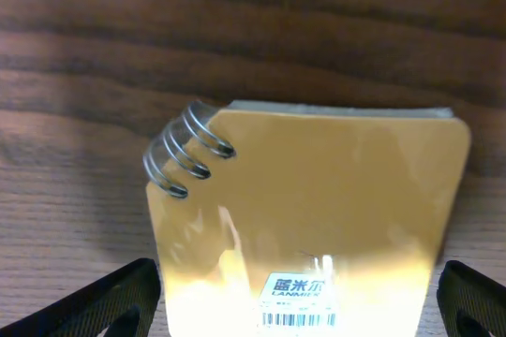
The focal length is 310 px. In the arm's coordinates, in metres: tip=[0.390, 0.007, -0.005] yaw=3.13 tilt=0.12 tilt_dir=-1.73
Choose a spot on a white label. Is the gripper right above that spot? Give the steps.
White label: pixel (297, 300)
Spot straight below the gripper: (293, 276)
Offset right in the image ≈ 0.001 m
Offset up in the image ≈ -0.001 m
Image right, in the arm's axes = (cos(yaw), sin(yaw)) = (cos(3.13), sin(3.13)) = (-1.000, 0.012)
Image up, in the arm's axes = (-sin(yaw), cos(yaw)) = (-0.012, -1.000)
Move = offset right · image right + offset up · image up = 0.001 · (-1.000, 0.012) + (-0.001) · (-0.012, -1.000) = (-0.001, 0.001) m
Goal = tip + move = (0.390, 0.007) + (-0.001, 0.001) = (0.389, 0.008) m
Distance to move = √((-0.001)² + 0.001²) = 0.001 m
Lined up (within 0.02 m)? 0.001 < 0.02, so yes
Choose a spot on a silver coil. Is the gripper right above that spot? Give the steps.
Silver coil: pixel (186, 127)
Spot straight below the gripper: (293, 276)
Offset right in the image ≈ -0.027 m
Offset up in the image ≈ 0.048 m
Image right, in the arm's axes = (cos(yaw), sin(yaw)) = (cos(3.13), sin(3.13)) = (-1.000, 0.012)
Image up, in the arm's axes = (-sin(yaw), cos(yaw)) = (-0.012, -1.000)
Move = offset right · image right + offset up · image up = -0.027 · (-1.000, 0.012) + 0.048 · (-0.012, -1.000) = (0.026, -0.048) m
Goal = tip + move = (0.390, 0.007) + (0.026, -0.048) = (0.416, -0.041) m
Distance to move = √(0.026² + (-0.048)²) = 0.055 m
Lined up (within 0.02 m)? 0.055 ≥ 0.02, so no
